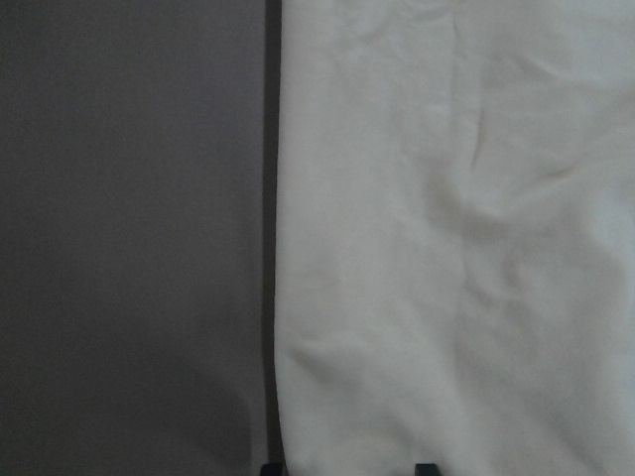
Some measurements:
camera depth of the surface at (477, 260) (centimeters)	18.0
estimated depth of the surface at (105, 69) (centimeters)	14.9
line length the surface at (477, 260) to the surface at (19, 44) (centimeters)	17.4
